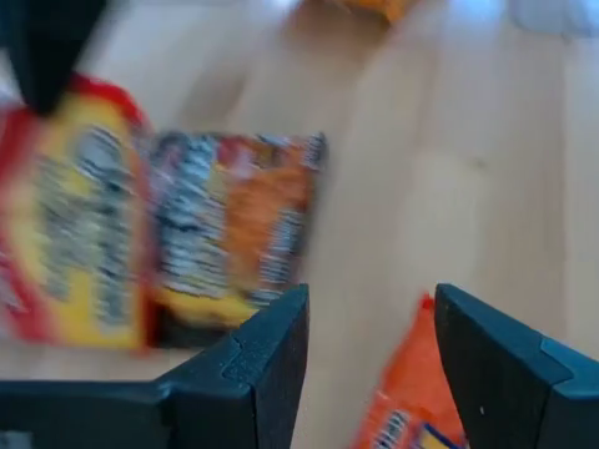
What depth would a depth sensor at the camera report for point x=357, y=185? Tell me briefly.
26.5 centimeters, roughly.
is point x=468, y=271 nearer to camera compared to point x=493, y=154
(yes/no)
yes
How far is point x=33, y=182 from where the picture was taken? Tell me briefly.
Depth: 20.4 centimeters.
